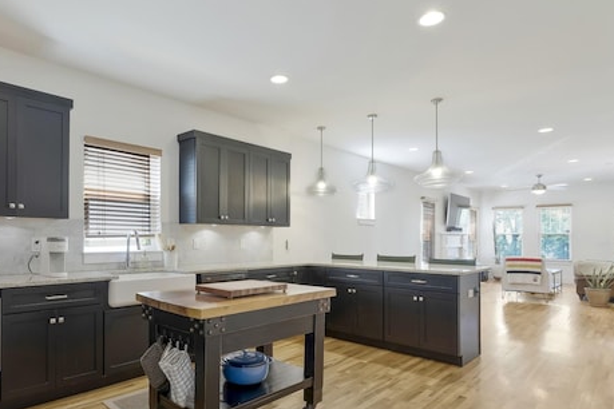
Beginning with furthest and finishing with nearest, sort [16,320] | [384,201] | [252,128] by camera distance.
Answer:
[384,201] → [252,128] → [16,320]

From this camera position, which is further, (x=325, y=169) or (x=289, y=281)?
(x=325, y=169)

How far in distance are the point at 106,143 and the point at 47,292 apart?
1.62m

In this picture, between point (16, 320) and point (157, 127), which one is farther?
point (157, 127)

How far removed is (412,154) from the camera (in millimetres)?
7647

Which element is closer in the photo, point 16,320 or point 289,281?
point 16,320

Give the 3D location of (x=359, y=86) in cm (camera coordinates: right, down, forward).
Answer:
(50, -118, 430)

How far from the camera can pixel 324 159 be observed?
674cm

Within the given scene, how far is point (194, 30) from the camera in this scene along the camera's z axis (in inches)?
120

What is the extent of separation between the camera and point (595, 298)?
7859 millimetres

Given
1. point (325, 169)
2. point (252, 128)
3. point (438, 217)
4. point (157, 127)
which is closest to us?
point (157, 127)

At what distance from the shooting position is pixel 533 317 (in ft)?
22.2

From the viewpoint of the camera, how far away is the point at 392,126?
5822mm

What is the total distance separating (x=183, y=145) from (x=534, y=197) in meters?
11.3

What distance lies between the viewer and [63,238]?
321 cm

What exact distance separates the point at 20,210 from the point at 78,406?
5.10ft

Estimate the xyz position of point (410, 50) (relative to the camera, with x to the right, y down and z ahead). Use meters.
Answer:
(0.81, -1.24, 3.52)

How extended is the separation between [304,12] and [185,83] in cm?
166

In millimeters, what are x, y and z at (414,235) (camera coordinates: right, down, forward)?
(2330, 728, 9351)

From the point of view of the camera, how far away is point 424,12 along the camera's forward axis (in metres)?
2.95

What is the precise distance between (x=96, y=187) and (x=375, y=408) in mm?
3109

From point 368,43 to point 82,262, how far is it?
122 inches

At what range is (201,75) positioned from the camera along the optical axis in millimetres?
3871
